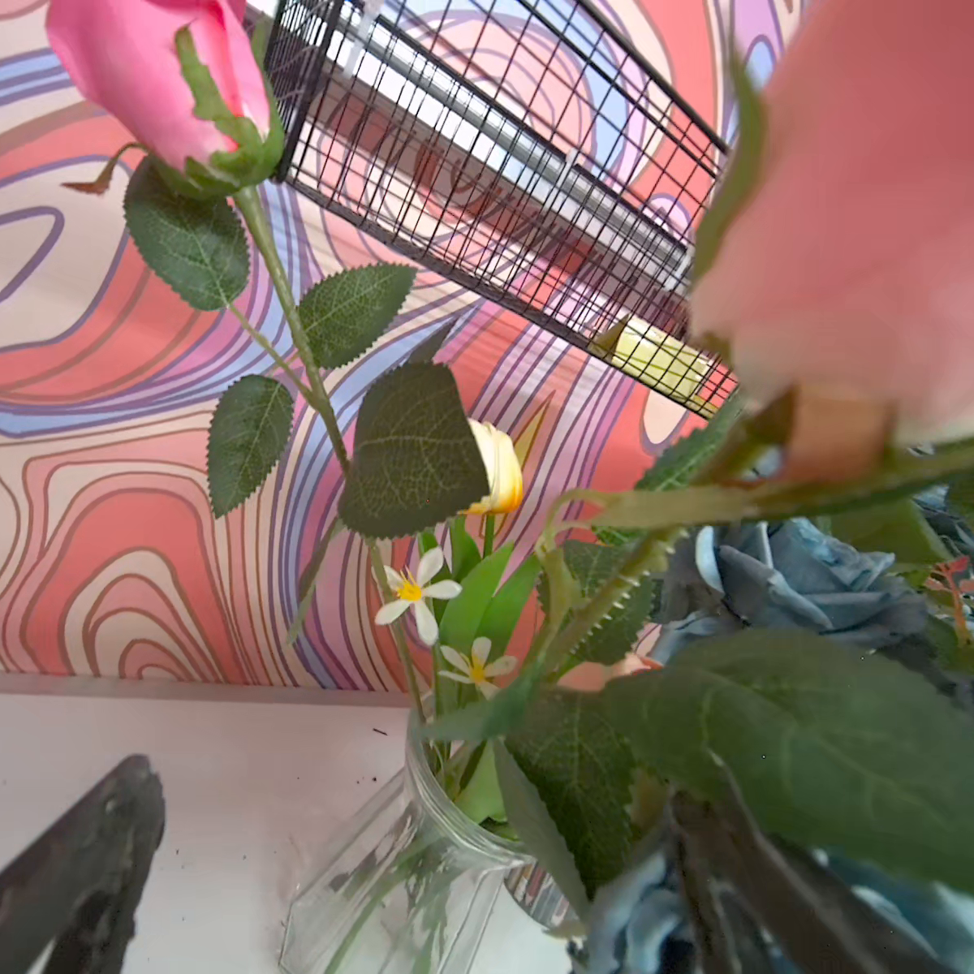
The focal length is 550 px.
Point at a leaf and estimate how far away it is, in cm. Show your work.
Pixel: (254, 414)
Edge pixels: (219, 516), (268, 378)
Apparent size = sqrt((268 - 219)**2 + (516 - 378)**2) = 146 px
Real size ~ 4.9 cm
Distance from the camera = focal length * real size / apparent size = 550 * 4.9 / 146 = 18.5 cm
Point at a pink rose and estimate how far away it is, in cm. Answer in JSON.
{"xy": [114, 38], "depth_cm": 13.7}
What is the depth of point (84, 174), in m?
0.311
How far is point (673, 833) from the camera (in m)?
0.090
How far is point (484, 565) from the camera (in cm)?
26.4
